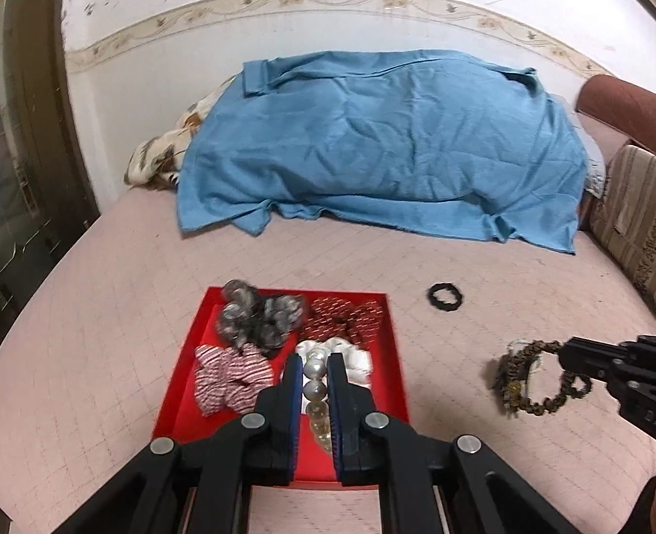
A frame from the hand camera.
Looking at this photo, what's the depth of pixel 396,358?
It's roughly 11.8 inches from the lens.
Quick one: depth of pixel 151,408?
The depth is 10.0 inches.
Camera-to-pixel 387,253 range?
Close to 20.0 inches.
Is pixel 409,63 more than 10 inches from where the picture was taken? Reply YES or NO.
YES
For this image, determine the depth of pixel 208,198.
Depth: 22.9 inches.
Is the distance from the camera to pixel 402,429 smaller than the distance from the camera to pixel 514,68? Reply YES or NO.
YES
